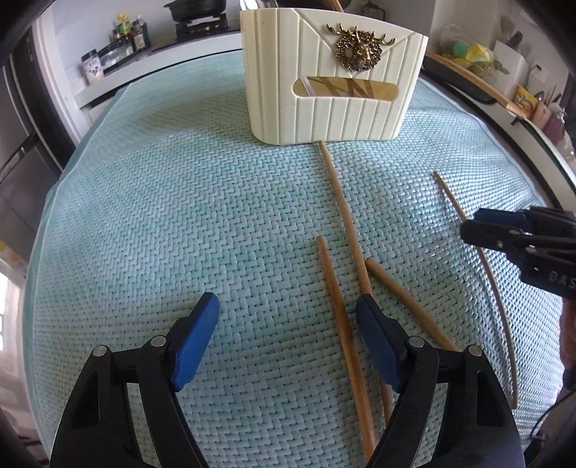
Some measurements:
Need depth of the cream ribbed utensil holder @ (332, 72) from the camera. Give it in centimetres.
13 centimetres
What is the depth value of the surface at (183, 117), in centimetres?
23 centimetres
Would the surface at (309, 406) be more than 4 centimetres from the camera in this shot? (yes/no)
yes
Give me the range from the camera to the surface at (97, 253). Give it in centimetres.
13 centimetres
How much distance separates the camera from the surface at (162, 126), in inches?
9 inches
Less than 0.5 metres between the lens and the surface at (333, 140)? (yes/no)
yes
